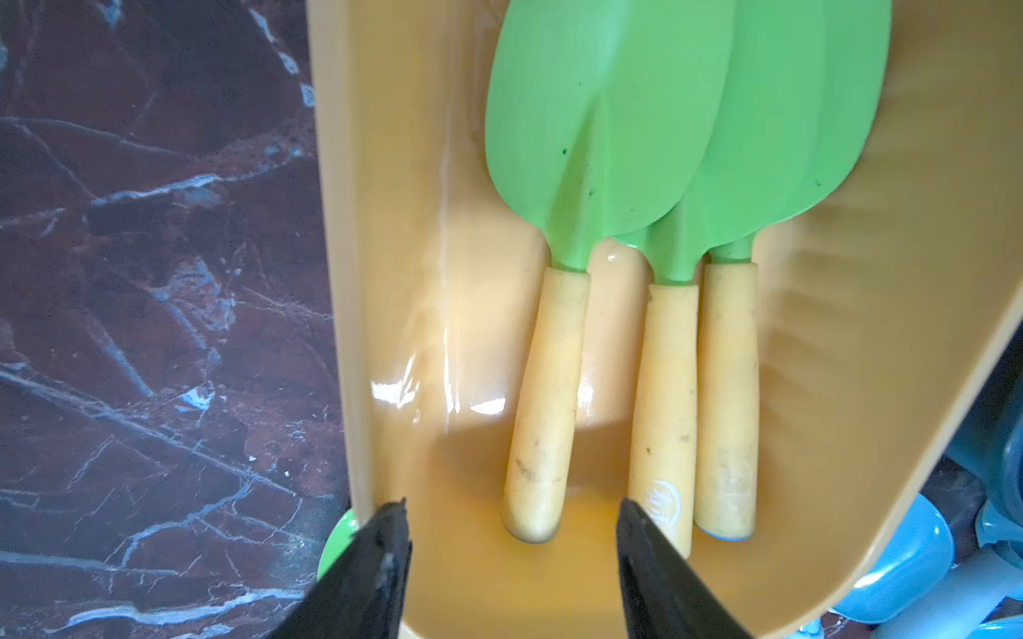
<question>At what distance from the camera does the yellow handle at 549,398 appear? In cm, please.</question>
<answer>13.6</answer>
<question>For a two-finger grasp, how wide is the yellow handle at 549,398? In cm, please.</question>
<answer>2.2</answer>
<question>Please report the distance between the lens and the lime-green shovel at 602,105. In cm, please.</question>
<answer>10.7</answer>
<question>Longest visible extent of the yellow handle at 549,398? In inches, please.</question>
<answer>4.0</answer>
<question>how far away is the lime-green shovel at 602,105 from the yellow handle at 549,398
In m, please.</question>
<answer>0.093</answer>
